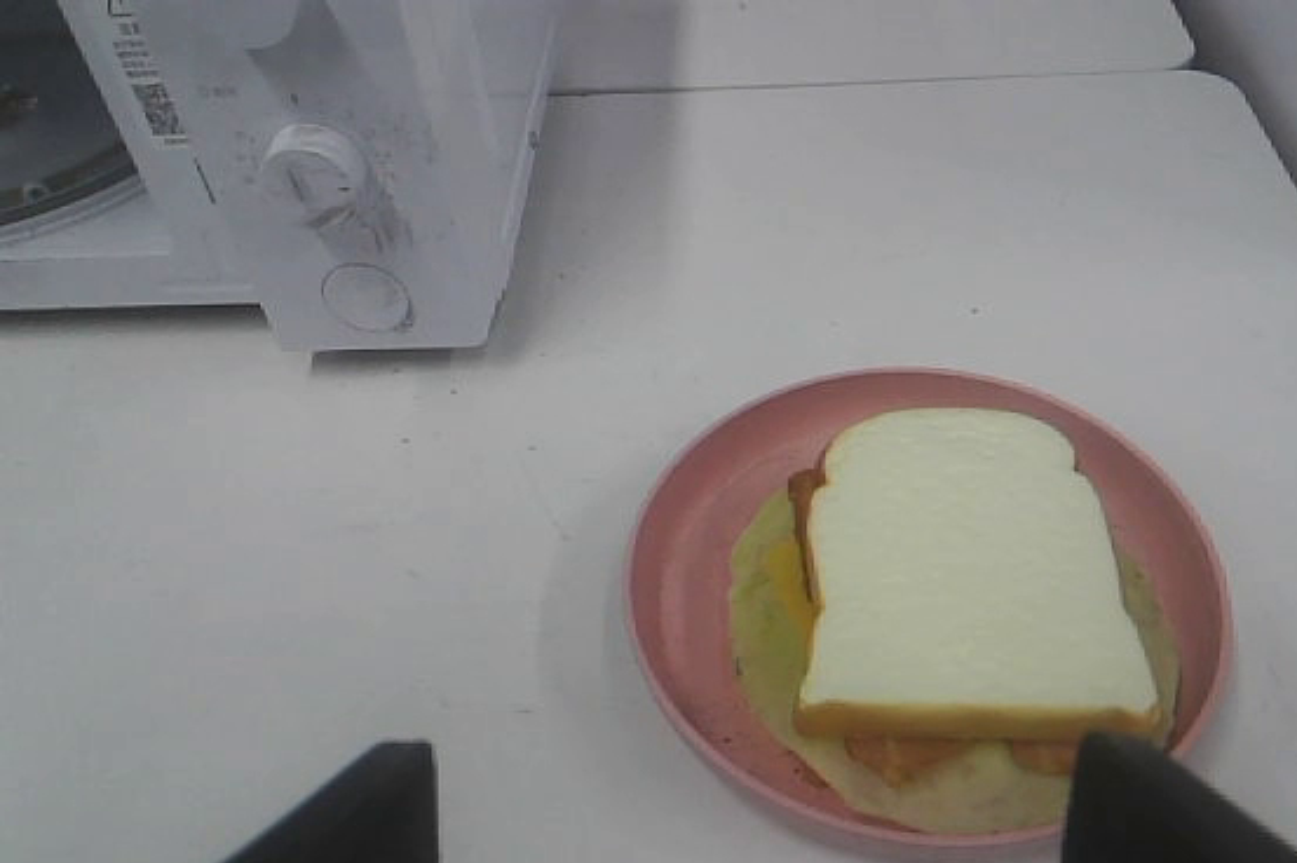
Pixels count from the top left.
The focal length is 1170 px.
Operator: Would pulling the white-bread sandwich to the left bring it closer to the centre of the photo?
A. yes
B. no
Robot: A
Operator: For someone facing the lens head-on, which arm, left or right, would have to reach across their body to touch the white-bread sandwich?
A. left
B. right
Robot: B
